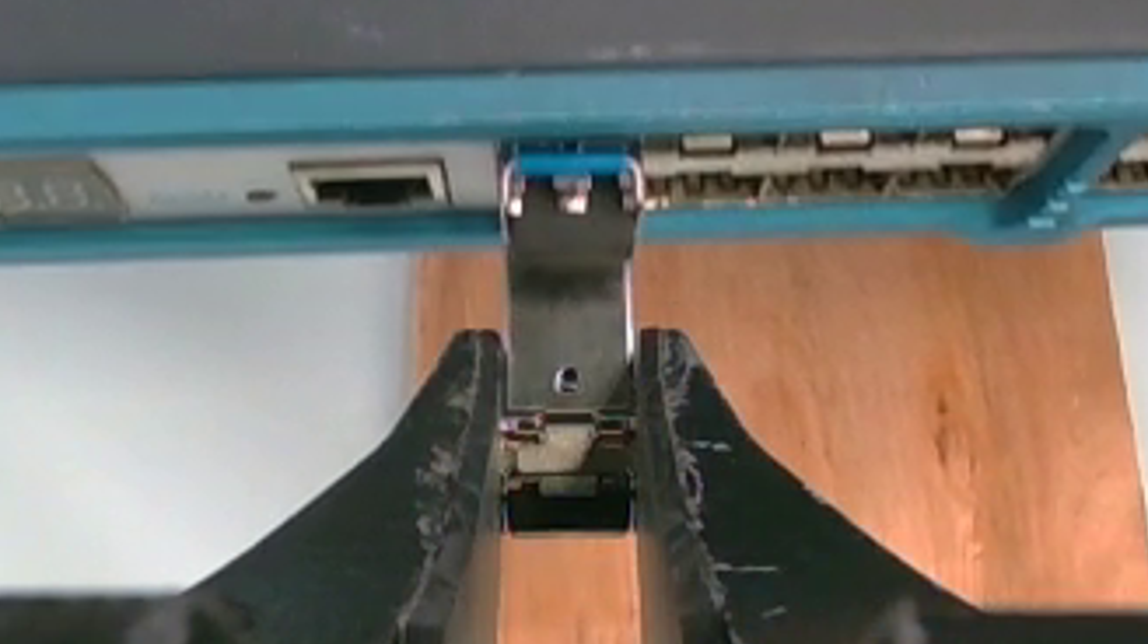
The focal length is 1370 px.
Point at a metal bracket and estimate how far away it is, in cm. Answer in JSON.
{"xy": [565, 204], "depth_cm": 13.4}
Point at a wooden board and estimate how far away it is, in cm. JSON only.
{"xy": [932, 379], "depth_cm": 41.5}
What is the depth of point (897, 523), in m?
0.40
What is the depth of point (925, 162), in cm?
14.5
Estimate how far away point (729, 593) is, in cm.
7.8
